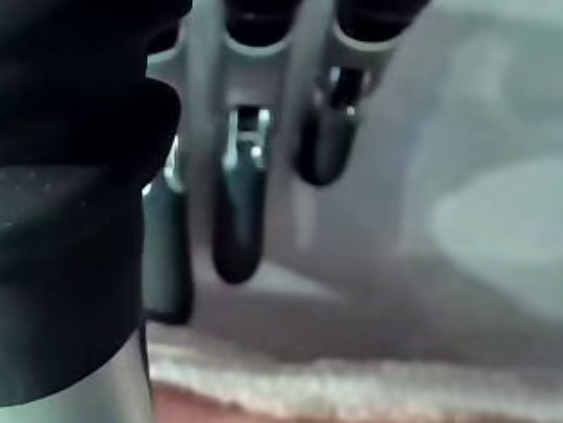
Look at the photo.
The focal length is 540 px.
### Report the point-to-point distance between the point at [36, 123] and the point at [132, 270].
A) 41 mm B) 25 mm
B

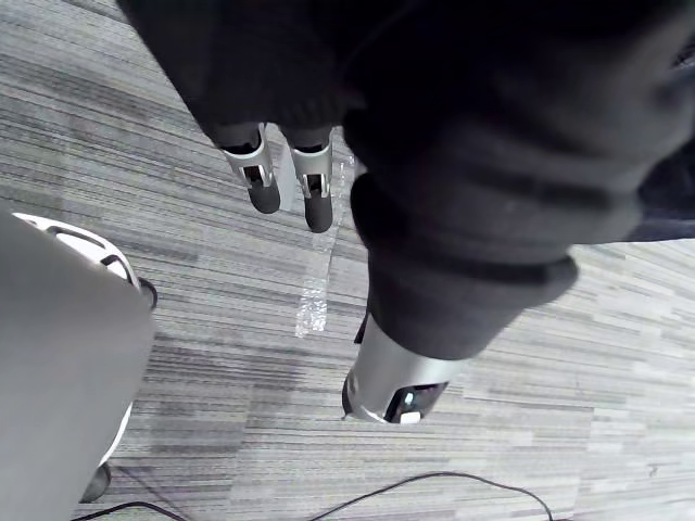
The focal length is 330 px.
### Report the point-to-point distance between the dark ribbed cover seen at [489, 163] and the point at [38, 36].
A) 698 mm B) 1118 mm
A

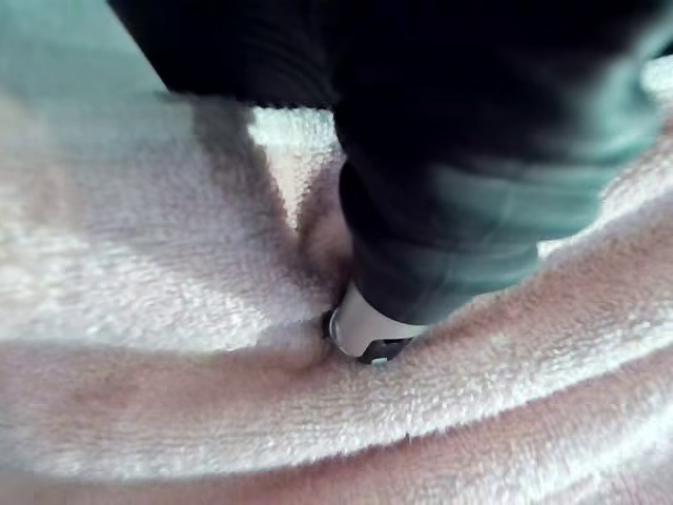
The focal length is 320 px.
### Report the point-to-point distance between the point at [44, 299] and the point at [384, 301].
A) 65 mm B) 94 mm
B

